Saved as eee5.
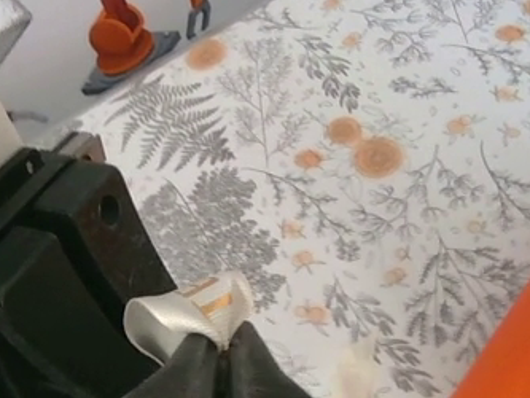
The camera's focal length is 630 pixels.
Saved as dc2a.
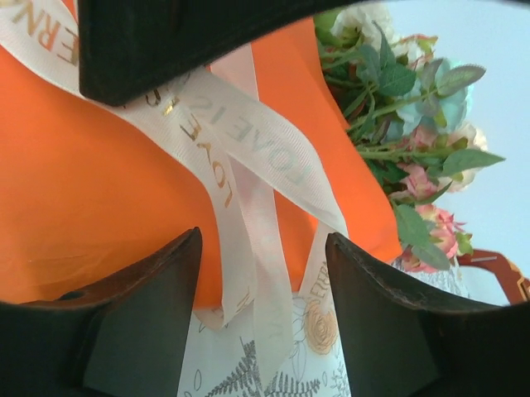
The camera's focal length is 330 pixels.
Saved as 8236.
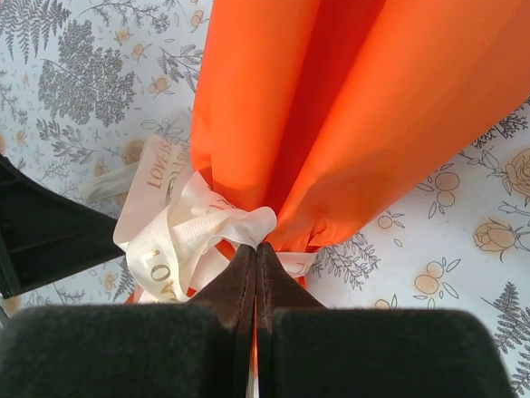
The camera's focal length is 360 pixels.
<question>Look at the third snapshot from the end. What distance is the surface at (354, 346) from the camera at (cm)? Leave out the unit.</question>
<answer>42.5</answer>
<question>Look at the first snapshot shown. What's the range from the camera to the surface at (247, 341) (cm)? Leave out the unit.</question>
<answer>12.3</answer>
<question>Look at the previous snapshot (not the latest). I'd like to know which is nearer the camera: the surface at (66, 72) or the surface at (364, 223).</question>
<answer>surface at (66, 72)</answer>
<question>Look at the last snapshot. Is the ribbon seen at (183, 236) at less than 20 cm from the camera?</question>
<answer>yep</answer>
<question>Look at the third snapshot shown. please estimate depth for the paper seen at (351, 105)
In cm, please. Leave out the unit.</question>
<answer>15.6</answer>
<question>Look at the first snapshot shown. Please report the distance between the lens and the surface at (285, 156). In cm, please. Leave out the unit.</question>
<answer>53.2</answer>
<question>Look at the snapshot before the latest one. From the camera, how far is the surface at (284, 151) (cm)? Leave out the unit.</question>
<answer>11.8</answer>
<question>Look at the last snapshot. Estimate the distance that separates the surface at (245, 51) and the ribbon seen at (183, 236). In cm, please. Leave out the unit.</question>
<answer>8.2</answer>
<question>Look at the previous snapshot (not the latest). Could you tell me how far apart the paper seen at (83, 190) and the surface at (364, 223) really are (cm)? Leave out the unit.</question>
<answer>16.5</answer>
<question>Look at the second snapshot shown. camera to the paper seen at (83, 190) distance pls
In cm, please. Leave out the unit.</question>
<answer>12.3</answer>
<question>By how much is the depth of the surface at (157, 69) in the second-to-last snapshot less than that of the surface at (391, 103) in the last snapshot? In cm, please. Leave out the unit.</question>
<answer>5.7</answer>
